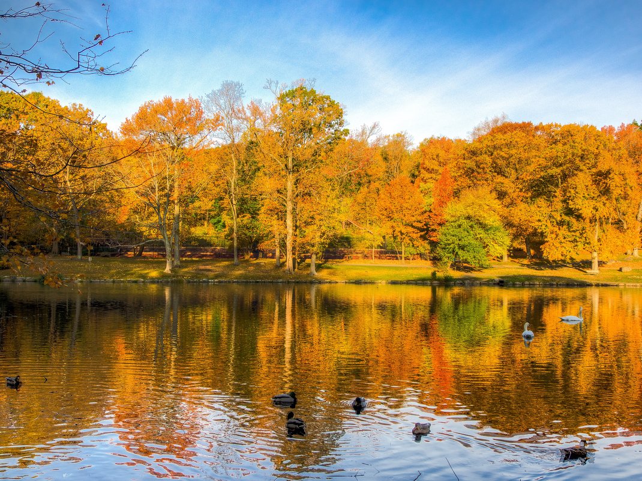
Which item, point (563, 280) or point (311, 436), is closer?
point (311, 436)

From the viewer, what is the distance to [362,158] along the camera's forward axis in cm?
6078

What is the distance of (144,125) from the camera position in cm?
4347

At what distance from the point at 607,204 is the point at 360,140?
2779 cm

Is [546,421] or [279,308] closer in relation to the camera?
[546,421]

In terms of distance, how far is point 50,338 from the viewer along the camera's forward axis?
62.6 feet

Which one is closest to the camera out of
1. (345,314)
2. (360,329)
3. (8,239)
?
(8,239)

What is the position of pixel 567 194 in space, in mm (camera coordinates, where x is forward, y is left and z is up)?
(56438, -26406, 4889)

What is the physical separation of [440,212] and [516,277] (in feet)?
39.3

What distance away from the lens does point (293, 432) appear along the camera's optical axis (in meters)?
10.2

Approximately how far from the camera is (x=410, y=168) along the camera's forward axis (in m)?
79.5

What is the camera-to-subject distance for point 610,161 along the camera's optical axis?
55000mm

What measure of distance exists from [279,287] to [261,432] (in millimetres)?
32768

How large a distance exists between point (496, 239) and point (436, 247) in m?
7.41

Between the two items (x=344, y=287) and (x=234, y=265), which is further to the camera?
(x=234, y=265)

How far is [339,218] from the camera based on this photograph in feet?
164

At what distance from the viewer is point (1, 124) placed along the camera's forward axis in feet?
132

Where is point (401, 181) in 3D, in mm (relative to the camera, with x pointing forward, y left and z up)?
(59875, -9111, 6756)

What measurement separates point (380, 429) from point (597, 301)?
3063 cm

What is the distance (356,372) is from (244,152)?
1678 inches

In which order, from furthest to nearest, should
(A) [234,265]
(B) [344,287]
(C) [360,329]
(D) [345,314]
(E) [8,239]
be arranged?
(A) [234,265] > (B) [344,287] > (D) [345,314] > (C) [360,329] > (E) [8,239]

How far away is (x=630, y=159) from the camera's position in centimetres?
6812

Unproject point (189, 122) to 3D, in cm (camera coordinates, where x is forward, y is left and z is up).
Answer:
(4481, 1116, 1006)
